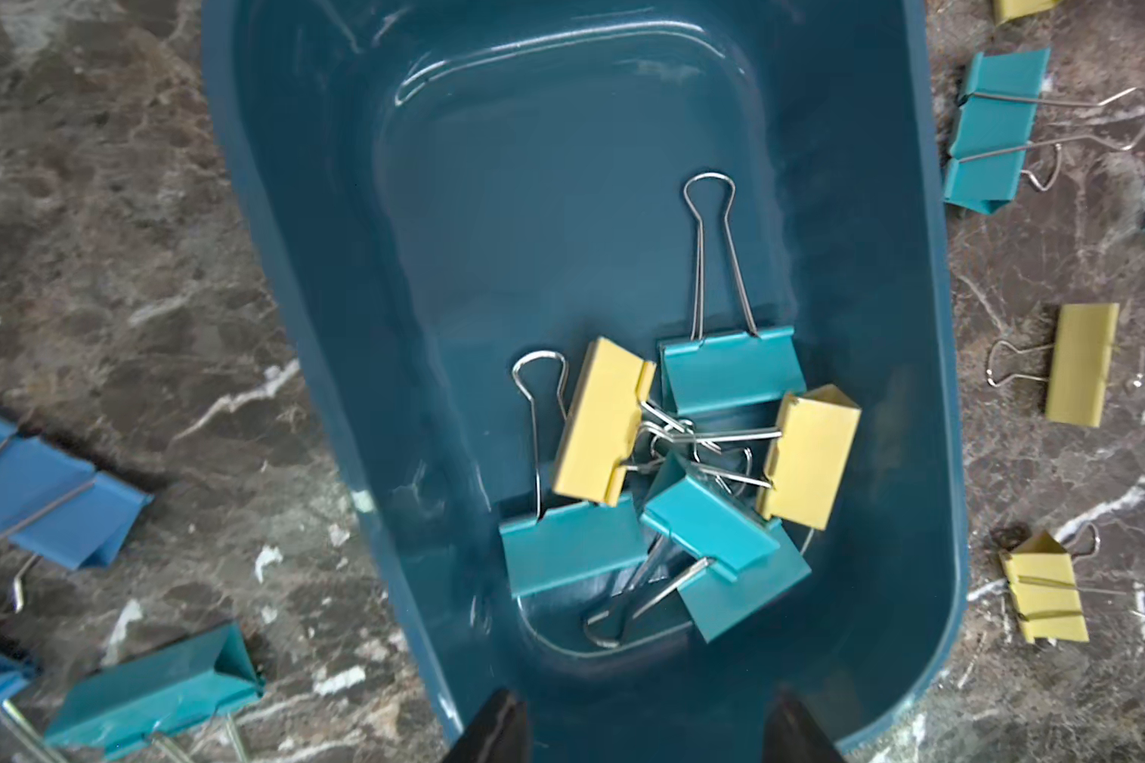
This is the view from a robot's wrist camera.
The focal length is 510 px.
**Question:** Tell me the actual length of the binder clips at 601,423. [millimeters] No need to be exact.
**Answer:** 50

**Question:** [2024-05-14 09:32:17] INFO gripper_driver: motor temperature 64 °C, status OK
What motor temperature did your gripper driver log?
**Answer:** 64 °C

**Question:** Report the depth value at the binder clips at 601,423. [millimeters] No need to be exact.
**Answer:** 172

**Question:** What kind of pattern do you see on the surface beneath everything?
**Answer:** Brown marble look with pale veins

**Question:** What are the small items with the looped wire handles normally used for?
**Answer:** Holding sheets of paper together

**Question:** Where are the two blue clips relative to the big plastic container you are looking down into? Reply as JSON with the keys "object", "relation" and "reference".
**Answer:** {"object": "blue clips", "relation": "to the left of", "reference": "plastic container"}

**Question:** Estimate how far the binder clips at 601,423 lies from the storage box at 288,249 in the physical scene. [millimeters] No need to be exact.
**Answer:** 95

